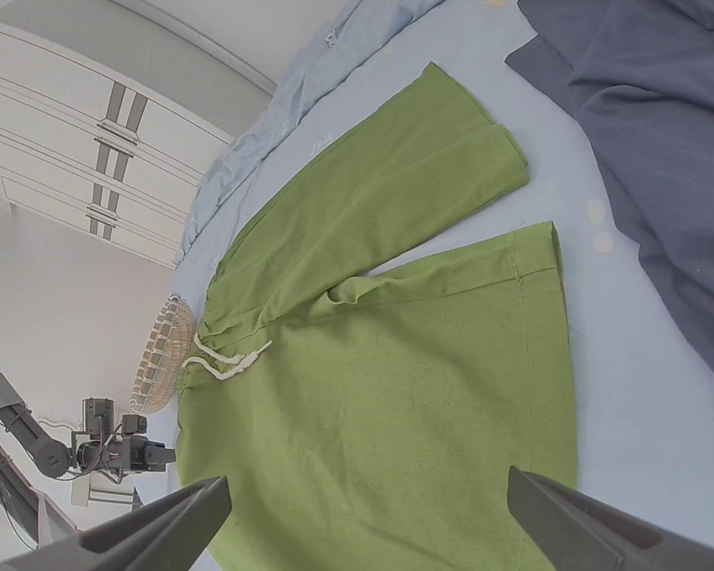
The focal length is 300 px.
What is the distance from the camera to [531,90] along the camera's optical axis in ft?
0.667

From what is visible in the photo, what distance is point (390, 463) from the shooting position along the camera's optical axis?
0.496ft

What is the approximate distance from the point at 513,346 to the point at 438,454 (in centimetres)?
6.7

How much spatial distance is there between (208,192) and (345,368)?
1.004 m

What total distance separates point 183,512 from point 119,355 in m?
3.237

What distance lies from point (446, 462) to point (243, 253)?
41.6cm

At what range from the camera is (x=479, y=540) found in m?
0.101

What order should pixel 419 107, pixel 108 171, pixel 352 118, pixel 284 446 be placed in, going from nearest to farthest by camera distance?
pixel 284 446
pixel 419 107
pixel 352 118
pixel 108 171

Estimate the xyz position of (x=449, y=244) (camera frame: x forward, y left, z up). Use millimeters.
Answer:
(200, -62, 29)

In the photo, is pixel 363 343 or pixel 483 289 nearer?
pixel 483 289

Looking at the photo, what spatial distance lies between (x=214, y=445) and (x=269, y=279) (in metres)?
0.207

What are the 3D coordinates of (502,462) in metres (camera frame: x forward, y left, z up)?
(0.112, -0.067, -0.079)

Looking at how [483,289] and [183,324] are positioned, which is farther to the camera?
[183,324]

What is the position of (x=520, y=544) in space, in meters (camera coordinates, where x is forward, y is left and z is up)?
(0.089, -0.072, -0.109)

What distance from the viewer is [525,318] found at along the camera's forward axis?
0.132m

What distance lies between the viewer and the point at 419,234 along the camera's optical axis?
0.212 metres

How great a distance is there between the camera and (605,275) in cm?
11.9

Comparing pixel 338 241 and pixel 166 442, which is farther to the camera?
pixel 166 442

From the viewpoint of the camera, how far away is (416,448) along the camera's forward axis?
0.475 ft

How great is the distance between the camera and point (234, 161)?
2.811 ft

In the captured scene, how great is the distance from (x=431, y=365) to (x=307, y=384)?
110 millimetres

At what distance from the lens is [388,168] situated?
251mm

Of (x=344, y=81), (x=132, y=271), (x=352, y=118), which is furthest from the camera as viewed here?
(x=132, y=271)
